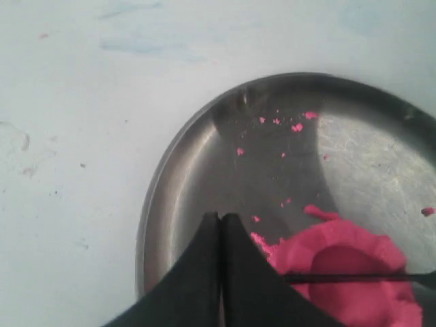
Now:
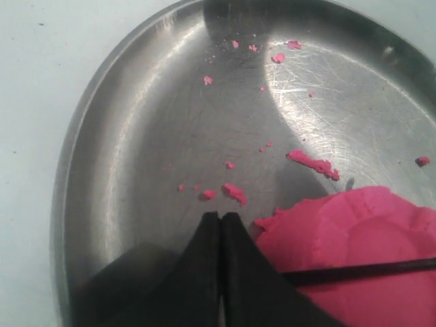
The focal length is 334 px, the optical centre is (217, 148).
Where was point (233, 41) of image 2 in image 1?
[260, 118]
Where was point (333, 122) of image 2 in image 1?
[344, 180]
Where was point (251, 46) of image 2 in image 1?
[274, 120]
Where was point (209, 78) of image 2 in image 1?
[241, 150]
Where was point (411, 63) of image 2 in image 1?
[419, 124]
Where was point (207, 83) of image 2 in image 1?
[239, 154]
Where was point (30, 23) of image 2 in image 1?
[119, 120]
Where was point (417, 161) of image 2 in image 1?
[423, 211]
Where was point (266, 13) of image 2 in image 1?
[287, 93]
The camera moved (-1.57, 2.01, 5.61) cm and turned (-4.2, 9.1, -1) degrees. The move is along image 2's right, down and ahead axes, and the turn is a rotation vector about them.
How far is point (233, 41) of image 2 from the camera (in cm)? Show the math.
In image 1: (260, 118)
Lens distortion: small
Without the rotation = (260, 118) rotated by (4.2, -9.1, 1) degrees = (208, 94)
Shift in y = 94 - 41 = 53 px
Pixels from centre = 94 - 148 = -54 px
Depth = (focal length × move down - pixels from centre × move ahead) / shift = (334 × 2.01 - (-54) × 5.61) / 53 = (671.34 - (-302.94)) / 53 = 974.28 / 53 = 18.4 cm
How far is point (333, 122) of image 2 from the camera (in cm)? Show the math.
In image 1: (344, 180)
Lens distortion: small
Without the rotation = (344, 180) rotated by (4.2, -9.1, 1) degrees = (286, 156)
Shift in x = 286 - 333 = -47 px
Pixels from centre = 286 - 217 = 69 px
Depth = (focal length × move right - pixels from centre × move ahead) / shift = (334 × (-1.57) - 69 × 5.61) / (-47) = (-524.38 - 387.09) / (-47) = -911.47 / (-47) = 19.4 cm
